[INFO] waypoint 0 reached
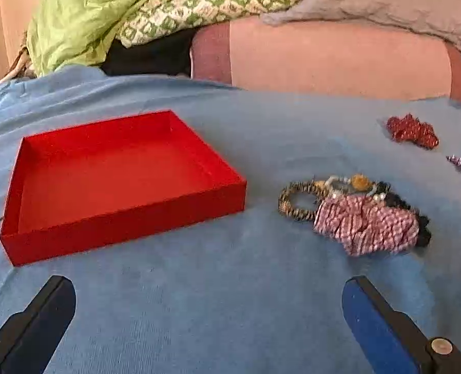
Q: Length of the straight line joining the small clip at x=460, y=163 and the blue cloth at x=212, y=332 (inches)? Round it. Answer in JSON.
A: {"estimate_in": 18}
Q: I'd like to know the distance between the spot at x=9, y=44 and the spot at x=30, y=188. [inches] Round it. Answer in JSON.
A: {"estimate_in": 44}
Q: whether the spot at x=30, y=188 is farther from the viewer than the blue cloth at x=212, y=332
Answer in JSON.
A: {"estimate": true}
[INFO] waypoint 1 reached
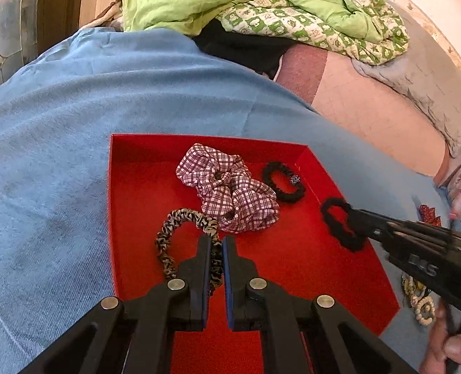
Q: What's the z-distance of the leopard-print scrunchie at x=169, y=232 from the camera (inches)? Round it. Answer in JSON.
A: {"estimate_in": 6}
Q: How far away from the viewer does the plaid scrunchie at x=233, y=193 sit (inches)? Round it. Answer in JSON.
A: {"estimate_in": 7}
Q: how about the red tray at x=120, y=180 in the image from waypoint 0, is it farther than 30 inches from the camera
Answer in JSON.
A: {"estimate": false}
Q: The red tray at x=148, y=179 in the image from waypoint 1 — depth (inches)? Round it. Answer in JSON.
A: {"estimate_in": 7}
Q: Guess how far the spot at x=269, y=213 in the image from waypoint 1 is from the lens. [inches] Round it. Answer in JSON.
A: {"estimate_in": 7}
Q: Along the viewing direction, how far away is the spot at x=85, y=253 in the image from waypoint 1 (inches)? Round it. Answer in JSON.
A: {"estimate_in": 5}
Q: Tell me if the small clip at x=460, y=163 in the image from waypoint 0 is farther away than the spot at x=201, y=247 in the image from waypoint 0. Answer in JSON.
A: {"estimate": true}
